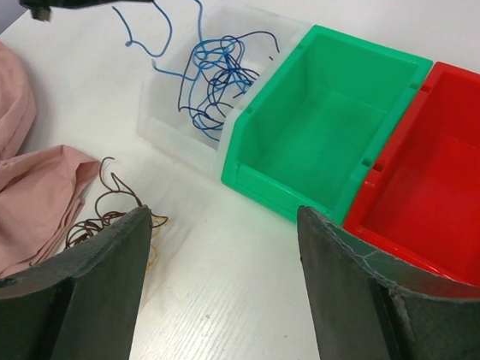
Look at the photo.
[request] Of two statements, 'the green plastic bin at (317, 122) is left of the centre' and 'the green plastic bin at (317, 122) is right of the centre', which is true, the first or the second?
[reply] The second
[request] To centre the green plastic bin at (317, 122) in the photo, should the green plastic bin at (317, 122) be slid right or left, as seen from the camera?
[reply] Left
